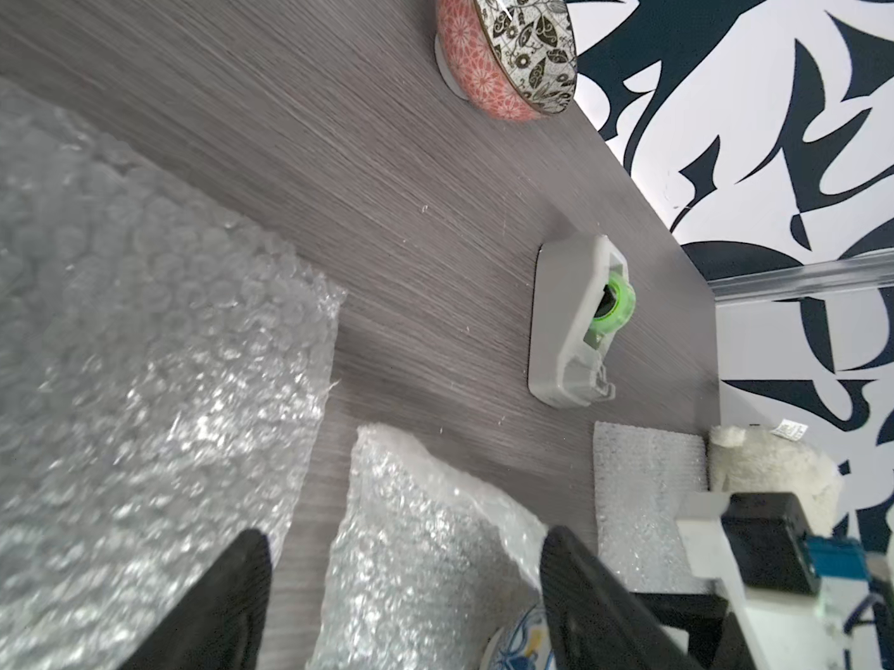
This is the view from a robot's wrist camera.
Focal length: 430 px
Measured along the approach axis, the fingertips are short of the floral bowl @ <508, 35> by 29.2 centimeters.
Measured along the approach axis, the fingertips are short of the grey tape dispenser @ <577, 322> by 20.0 centimeters.
The gripper is lined up with the floral bowl @ <508, 35> once it moves 8.1 centimeters to the right and 11.8 centimeters up.
Relative to the gripper, the grey tape dispenser @ <577, 322> is on the right.
